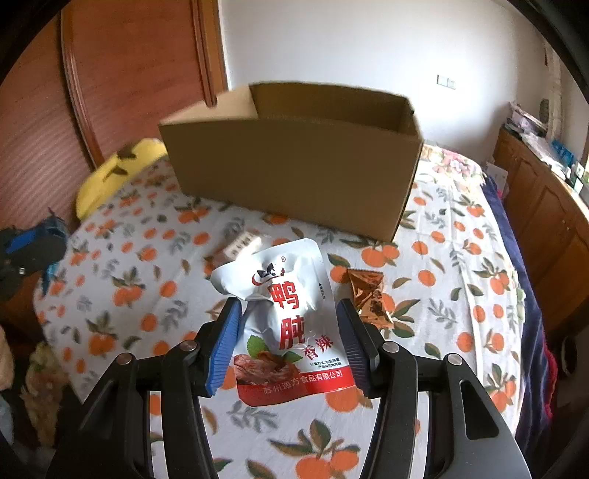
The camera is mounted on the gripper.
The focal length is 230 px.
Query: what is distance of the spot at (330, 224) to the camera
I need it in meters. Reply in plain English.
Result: The distance between the lens and the spot at (330, 224) is 0.248 meters.
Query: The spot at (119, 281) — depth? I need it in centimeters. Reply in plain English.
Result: In camera coordinates, the spot at (119, 281) has a depth of 21.2 centimeters.
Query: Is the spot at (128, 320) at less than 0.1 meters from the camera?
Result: No.
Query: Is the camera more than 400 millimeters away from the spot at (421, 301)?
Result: No.
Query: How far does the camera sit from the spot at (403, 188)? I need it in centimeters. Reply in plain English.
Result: The depth of the spot at (403, 188) is 17.7 centimeters.
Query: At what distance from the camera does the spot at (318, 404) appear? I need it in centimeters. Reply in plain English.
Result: The spot at (318, 404) has a depth from the camera of 13.3 centimeters.
